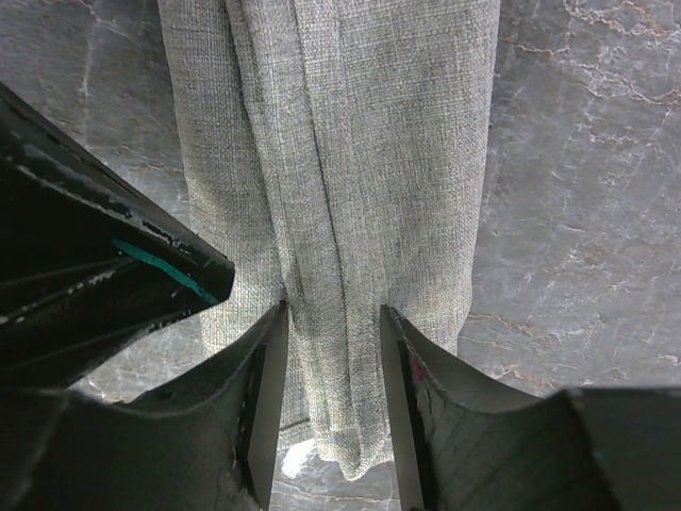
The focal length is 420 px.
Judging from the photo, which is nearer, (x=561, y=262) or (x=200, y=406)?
(x=200, y=406)

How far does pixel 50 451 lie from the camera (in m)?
0.032

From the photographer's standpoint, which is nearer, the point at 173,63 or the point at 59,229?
the point at 59,229

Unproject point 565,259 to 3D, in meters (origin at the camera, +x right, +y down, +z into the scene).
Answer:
(0.094, 0.001, 0.171)

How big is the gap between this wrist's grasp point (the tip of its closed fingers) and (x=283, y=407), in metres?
0.051

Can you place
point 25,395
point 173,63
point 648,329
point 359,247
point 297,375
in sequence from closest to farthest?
1. point 25,395
2. point 173,63
3. point 359,247
4. point 297,375
5. point 648,329

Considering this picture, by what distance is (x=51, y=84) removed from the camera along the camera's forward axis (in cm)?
12.1

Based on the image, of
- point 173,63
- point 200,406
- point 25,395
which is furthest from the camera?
point 173,63

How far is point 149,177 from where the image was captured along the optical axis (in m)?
0.137

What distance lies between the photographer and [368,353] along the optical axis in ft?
0.482

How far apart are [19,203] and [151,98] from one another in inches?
2.92

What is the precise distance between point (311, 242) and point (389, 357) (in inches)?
1.64

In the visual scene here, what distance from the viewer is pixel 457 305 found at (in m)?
0.148

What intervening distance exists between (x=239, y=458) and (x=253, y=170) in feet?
0.260

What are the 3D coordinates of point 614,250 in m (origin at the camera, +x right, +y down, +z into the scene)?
(0.115, -0.002, 0.171)

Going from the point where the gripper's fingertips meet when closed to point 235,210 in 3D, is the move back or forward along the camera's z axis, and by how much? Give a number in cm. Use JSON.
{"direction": "back", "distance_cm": 2.1}

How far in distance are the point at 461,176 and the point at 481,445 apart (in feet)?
0.301

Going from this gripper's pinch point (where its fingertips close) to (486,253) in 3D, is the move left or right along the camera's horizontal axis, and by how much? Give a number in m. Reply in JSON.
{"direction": "right", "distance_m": 0.061}

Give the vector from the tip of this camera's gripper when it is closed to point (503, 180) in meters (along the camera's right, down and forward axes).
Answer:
(0.062, -0.048, 0.002)

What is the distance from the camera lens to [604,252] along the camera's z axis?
171 mm

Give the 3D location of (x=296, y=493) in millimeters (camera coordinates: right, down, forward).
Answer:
(-24, 133, 233)

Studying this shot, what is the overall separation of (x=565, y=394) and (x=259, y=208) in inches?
4.24

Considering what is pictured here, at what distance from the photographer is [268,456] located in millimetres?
105

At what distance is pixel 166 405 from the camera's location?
0.219 feet

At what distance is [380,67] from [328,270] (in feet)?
0.200

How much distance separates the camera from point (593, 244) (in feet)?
0.553

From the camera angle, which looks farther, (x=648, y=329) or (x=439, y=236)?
(x=648, y=329)
